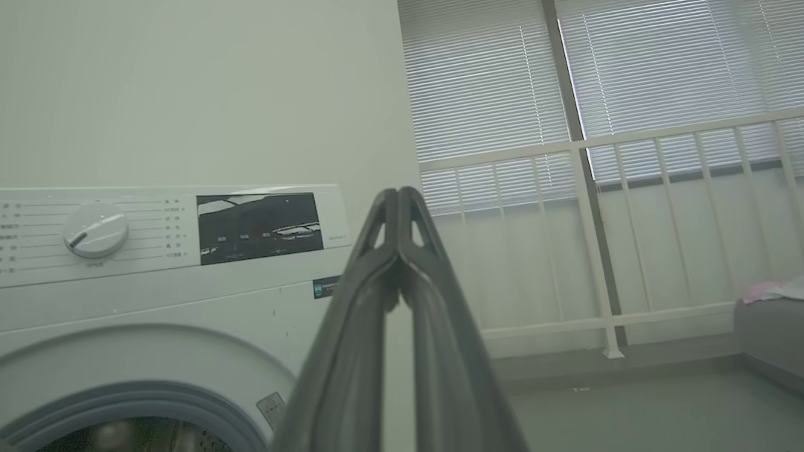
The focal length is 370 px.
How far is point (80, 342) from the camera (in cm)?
35.0
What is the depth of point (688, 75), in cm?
144.2
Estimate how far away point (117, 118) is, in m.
0.421
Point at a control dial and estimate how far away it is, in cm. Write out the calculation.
Pixel: (97, 223)
Edges: (76, 211), (115, 251)
Apparent span = √((115 − 76)² + (251 − 211)²) = 56 px
Actual span ≈ 5.6 cm
Depth = focal length × actual span / apparent span = 370 × 5.6 / 56 = 37.0 cm
